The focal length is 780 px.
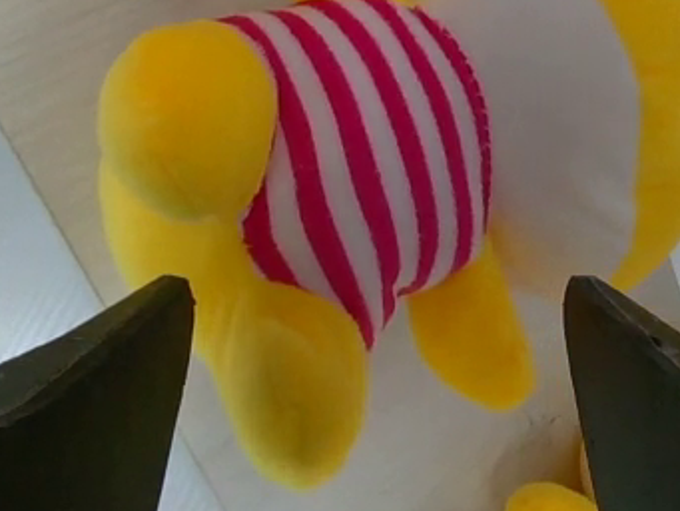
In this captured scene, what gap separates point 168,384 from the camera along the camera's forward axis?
0.446 ft

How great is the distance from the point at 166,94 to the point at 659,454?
0.322 ft

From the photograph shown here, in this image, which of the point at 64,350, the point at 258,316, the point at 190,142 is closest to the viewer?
the point at 64,350

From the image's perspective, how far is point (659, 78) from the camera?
0.591 ft

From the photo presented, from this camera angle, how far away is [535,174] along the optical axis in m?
0.188

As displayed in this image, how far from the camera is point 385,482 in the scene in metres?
0.263

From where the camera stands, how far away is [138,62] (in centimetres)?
14.3

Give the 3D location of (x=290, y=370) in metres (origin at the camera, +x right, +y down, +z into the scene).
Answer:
(-0.010, 0.023, 0.160)

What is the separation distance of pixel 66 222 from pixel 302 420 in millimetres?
89

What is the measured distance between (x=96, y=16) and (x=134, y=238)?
2.59 inches

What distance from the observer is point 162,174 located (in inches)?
5.62

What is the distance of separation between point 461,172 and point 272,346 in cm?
5.9

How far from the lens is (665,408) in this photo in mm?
94

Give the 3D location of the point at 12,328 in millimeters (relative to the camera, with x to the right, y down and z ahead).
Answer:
(-106, 23, 265)

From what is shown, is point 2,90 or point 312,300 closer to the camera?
point 312,300

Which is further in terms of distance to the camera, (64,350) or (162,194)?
(162,194)

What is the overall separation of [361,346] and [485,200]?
0.161 ft

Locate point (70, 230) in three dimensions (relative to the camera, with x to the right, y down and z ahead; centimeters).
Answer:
(-7.0, -0.7, 20.8)

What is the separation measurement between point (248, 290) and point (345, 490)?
0.377 ft

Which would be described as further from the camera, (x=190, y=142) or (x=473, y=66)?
(x=473, y=66)

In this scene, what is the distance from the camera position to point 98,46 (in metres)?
0.203

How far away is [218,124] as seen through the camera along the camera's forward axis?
14.2 centimetres

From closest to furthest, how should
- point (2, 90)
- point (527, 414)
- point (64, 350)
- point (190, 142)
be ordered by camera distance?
1. point (64, 350)
2. point (190, 142)
3. point (2, 90)
4. point (527, 414)
